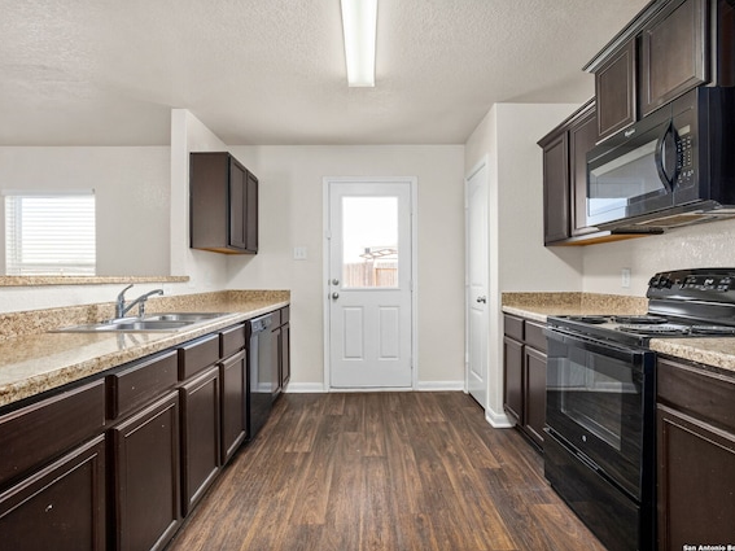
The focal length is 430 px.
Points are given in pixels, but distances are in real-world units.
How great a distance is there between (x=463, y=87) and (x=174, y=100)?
2.06 m

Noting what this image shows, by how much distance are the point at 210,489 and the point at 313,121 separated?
8.91ft

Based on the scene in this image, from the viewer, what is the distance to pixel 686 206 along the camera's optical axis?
1594 mm

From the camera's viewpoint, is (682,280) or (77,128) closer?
(682,280)

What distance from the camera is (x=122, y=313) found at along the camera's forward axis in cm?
228

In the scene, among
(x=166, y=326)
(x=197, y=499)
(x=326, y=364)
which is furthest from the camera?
(x=326, y=364)

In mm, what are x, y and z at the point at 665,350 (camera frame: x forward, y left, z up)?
(1383, -967, -244)

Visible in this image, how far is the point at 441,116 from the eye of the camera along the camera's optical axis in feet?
11.3

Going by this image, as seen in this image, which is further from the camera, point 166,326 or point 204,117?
point 204,117

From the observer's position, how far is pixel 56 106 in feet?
11.0

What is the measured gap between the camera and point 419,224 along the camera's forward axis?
4136 mm

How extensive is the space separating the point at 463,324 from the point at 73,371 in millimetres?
3447

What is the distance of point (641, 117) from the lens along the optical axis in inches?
72.5

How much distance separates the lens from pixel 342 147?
4188 millimetres

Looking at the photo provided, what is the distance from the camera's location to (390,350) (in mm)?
4159

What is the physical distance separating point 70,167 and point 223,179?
2.14 m

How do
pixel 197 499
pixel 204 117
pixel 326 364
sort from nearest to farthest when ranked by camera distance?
1. pixel 197 499
2. pixel 204 117
3. pixel 326 364

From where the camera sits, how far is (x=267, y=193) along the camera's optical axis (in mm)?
4205

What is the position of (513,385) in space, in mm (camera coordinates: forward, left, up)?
(2922, -995, -747)

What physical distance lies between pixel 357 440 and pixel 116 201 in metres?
3.34

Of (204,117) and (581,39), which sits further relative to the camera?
(204,117)

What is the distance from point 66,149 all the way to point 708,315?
5253 millimetres

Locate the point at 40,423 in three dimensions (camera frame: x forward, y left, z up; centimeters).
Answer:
(102, 75, -34)
